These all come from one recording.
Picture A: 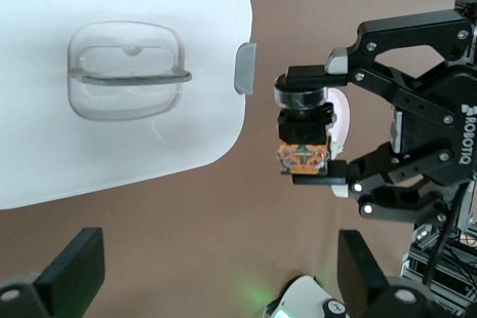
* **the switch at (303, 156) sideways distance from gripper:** right by 51 mm
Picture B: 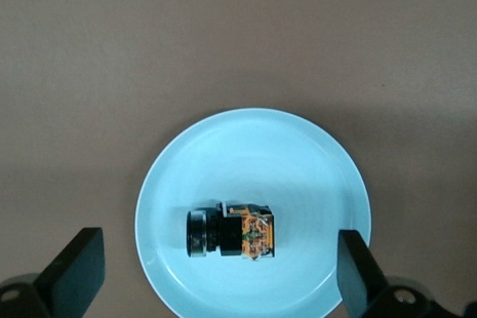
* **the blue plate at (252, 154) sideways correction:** right by 16 mm
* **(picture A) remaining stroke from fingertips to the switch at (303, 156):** 119 mm
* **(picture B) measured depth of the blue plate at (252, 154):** 323 mm
